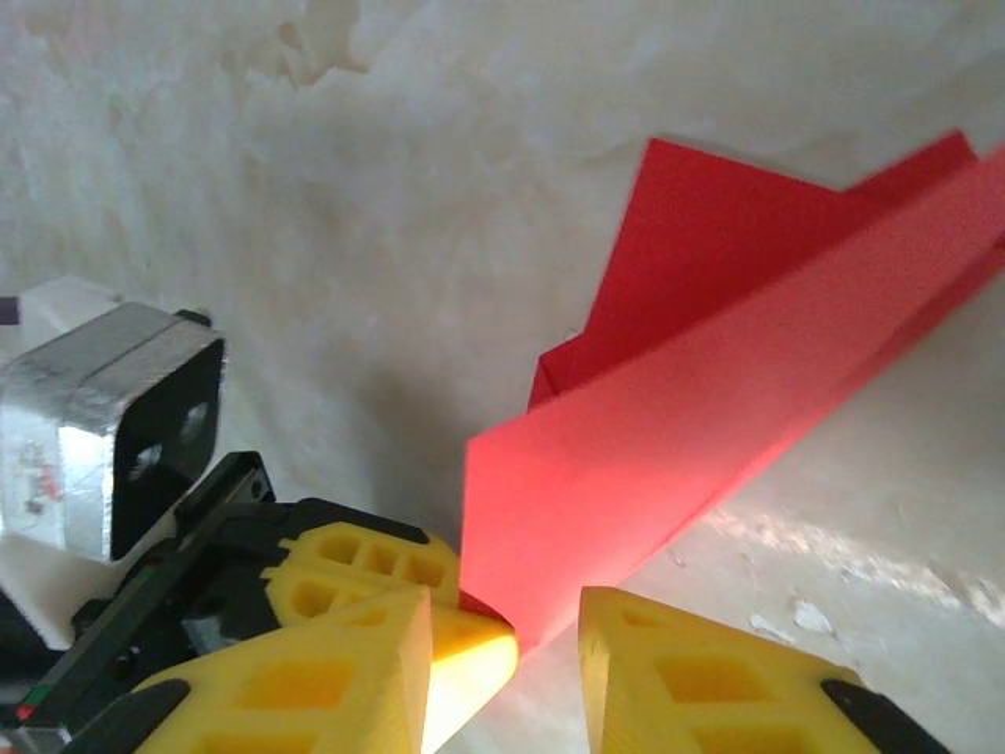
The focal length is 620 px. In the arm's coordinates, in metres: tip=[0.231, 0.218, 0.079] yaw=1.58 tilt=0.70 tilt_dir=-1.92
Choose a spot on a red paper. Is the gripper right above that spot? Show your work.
Red paper: at (682, 404)
Spot straight below the gripper: (650, 507)
Offset right in the picture ≈ 0.006 m
Offset up in the picture ≈ 0.024 m
Picture right, in the arm's axes = (cos(yaw), sin(yaw)) = (cos(1.58), sin(1.58)) = (-0.009, 1.000)
Picture up, in the arm's axes = (-sin(yaw), cos(yaw)) = (-1.000, -0.009)
Move = offset right · picture right + offset up · picture up = 0.006 · (-0.009, 1.000) + 0.024 · (-1.000, -0.009) = (-0.024, 0.006) m
New position = tip + move = (0.231, 0.218) + (-0.024, 0.006) = (0.207, 0.224) m
Distance to move = √((-0.024)² + 0.006²) = 0.025 m
Lined up (within 0.02 m)? 0.025 ≥ 0.02, so no
